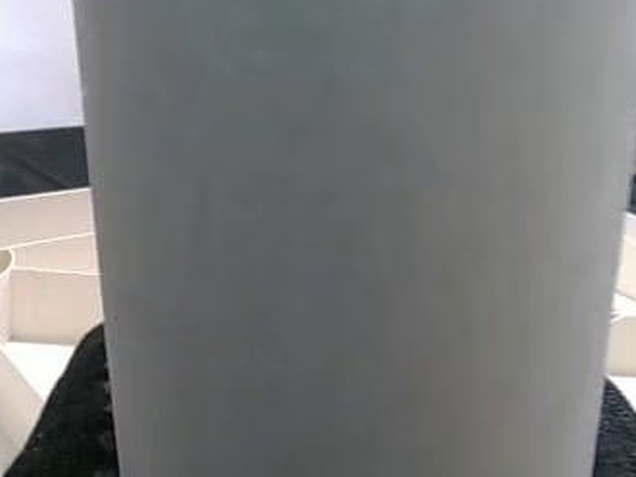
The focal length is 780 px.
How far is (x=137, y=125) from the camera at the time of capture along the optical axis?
5.1 cm

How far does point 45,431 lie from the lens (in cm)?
6.6

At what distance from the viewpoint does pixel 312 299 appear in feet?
0.16

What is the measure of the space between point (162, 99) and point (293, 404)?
0.02 metres

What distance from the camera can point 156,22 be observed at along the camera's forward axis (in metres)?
0.05

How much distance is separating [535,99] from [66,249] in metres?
0.31

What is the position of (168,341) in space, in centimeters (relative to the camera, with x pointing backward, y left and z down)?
(-5.1, 1.0, 0.7)

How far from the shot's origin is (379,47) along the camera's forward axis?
4.7 centimetres

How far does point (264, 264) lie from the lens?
48 millimetres

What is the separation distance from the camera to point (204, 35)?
48 mm

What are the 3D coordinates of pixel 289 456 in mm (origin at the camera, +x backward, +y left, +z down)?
(-49, 2, 14)

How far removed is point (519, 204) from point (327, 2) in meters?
0.02

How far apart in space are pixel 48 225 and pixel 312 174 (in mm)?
329

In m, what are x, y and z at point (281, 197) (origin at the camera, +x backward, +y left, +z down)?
(-0.048, 0.002, -0.002)

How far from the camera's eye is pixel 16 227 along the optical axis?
1.138 feet

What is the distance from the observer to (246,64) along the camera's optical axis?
4.7 centimetres
